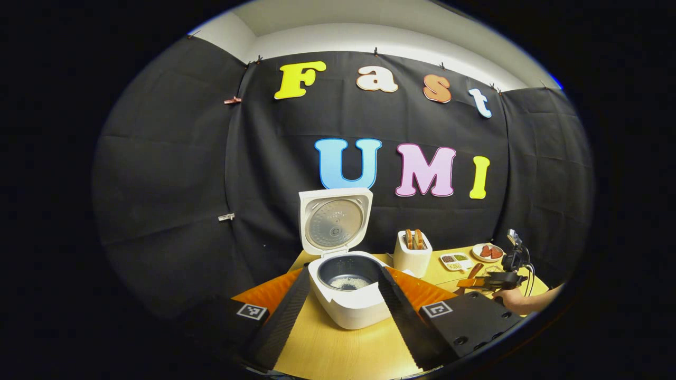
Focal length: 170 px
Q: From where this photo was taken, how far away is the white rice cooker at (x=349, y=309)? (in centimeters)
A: 28.6 centimeters
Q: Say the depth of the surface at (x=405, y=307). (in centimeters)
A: 7.3 centimeters
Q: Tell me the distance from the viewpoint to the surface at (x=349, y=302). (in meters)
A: 0.302 meters
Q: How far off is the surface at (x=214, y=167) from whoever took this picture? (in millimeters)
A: 683 millimeters
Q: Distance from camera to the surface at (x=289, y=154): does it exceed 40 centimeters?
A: yes
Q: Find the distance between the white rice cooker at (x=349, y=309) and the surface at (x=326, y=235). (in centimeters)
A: 28.8 centimeters
